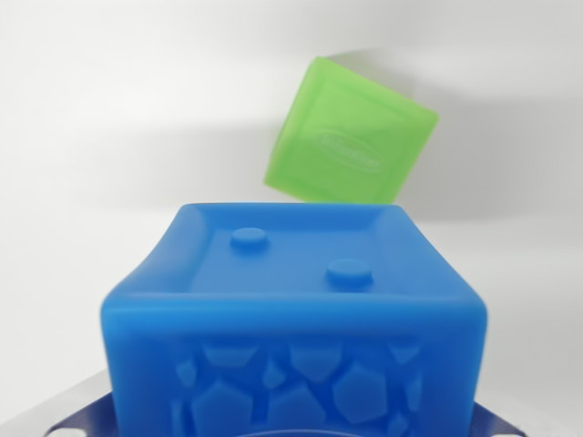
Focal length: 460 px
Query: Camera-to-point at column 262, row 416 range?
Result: 7.3 centimetres
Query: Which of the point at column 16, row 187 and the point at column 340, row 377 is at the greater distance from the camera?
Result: the point at column 16, row 187
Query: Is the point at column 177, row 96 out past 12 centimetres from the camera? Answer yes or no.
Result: yes
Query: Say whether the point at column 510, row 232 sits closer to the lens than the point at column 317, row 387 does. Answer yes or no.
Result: no
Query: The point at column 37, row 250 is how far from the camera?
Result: 25.3 centimetres
